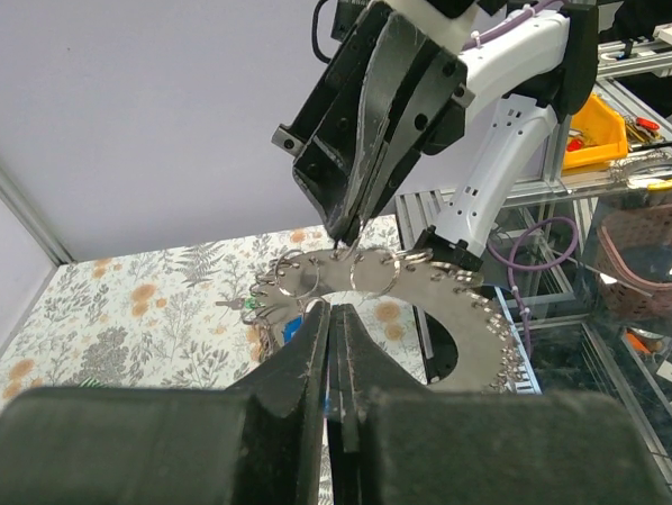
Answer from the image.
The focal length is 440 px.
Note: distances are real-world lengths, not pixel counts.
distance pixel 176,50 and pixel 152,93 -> roughly 3.5 inches
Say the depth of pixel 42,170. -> roughly 32.2 inches
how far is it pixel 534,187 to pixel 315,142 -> roughly 28.1 inches
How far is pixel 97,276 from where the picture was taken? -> roughly 33.9 inches
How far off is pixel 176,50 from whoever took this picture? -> roughly 27.0 inches
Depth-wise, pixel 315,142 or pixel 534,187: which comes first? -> pixel 315,142
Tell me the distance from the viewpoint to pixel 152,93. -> roughly 28.8 inches
